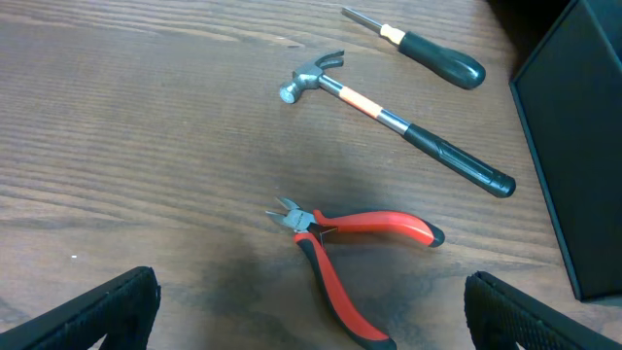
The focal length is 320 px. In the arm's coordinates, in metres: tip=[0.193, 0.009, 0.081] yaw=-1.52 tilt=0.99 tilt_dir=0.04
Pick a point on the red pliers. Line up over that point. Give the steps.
Red pliers: at (309, 224)
Going straight down, the gripper lands at: (307, 321)
Error right in the picture: about 0.000 m
Error up in the picture: about 0.054 m
Picture right, in the arm's axes = (cos(yaw), sin(yaw)) = (cos(-1.52), sin(-1.52)) = (0.051, -0.999)
Picture up, in the arm's axes = (-sin(yaw), cos(yaw)) = (0.999, 0.051)
Move = error right * picture right + error up * picture up = 0.000 * (0.051, -0.999) + 0.054 * (0.999, 0.051) = (0.054, 0.003) m
Goal = tip + move = (0.193, 0.009) + (0.054, 0.003) = (0.247, 0.012) m
Distance to move = sqrt(0.054^2 + 0.003^2) = 0.054 m
Lined up to begin with (within 0.02 m)? 0.054 >= 0.02, so no
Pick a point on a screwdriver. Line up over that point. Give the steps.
Screwdriver: at (454, 66)
Going straight down, the gripper lands at: (307, 321)
Error right in the picture: about 0.116 m
Error up in the picture: about 0.190 m
Picture right, in the arm's axes = (cos(yaw), sin(yaw)) = (cos(-1.52), sin(-1.52)) = (0.051, -0.999)
Picture up, in the arm's axes = (-sin(yaw), cos(yaw)) = (0.999, 0.051)
Move = error right * picture right + error up * picture up = 0.116 * (0.051, -0.999) + 0.190 * (0.999, 0.051) = (0.196, -0.106) m
Goal = tip + move = (0.193, 0.009) + (0.196, -0.106) = (0.389, -0.097) m
Distance to move = sqrt(0.196^2 + (-0.106)^2) = 0.223 m
Lined up to begin with (within 0.02 m)? 0.223 >= 0.02, so no
